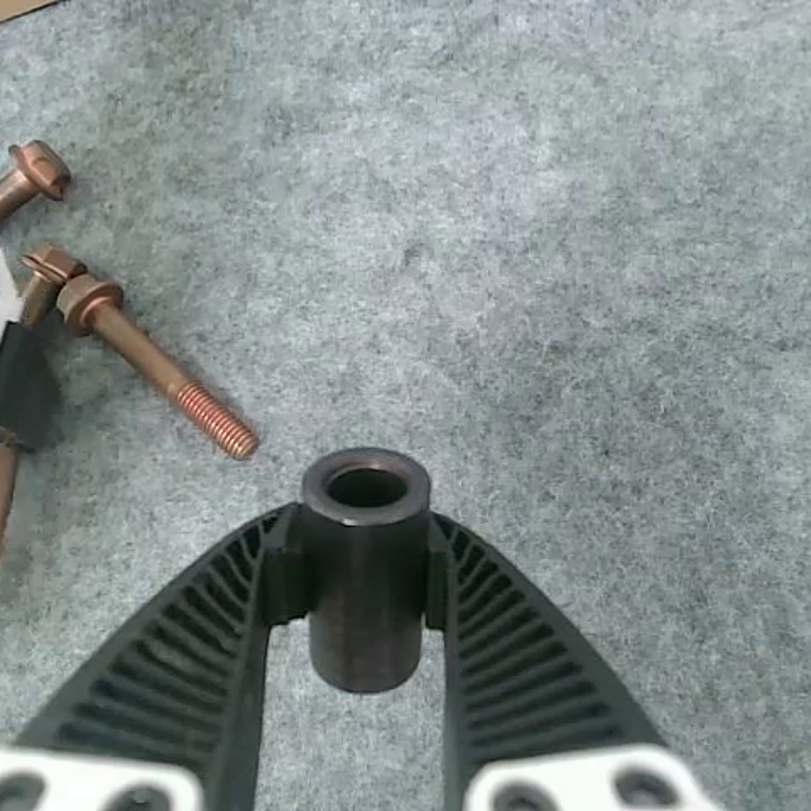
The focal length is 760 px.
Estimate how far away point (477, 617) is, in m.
0.103
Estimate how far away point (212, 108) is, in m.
0.255
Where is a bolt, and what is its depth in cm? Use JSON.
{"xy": [92, 299], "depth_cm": 22.9}
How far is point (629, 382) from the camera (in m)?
0.217
